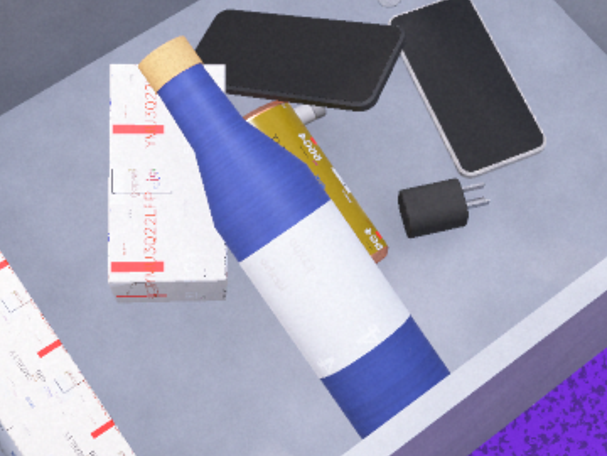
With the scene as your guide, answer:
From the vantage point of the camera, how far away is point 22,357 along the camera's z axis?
604 mm

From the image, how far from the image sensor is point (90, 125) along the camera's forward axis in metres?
0.79

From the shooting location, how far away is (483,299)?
2.394 ft

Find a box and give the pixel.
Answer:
(157, 201)

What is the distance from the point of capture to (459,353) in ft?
2.35

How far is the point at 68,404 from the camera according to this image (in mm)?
604

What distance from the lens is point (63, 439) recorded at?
0.60m

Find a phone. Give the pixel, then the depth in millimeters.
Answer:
(467, 86), 785 millimeters

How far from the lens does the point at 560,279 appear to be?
73.3 centimetres

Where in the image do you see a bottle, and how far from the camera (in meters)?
[297, 250], 0.562 meters

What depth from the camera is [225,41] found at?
0.74 m
